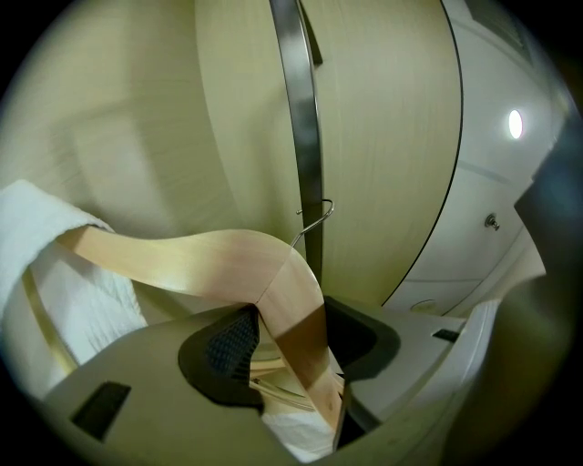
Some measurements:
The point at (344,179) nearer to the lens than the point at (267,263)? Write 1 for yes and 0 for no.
0
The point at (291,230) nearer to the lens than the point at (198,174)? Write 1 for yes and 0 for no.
0
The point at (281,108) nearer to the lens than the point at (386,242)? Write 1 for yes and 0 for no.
1
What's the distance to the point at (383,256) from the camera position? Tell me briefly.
Close to 13.8 inches.
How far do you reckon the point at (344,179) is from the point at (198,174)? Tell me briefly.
Best guess: 12.8 inches.
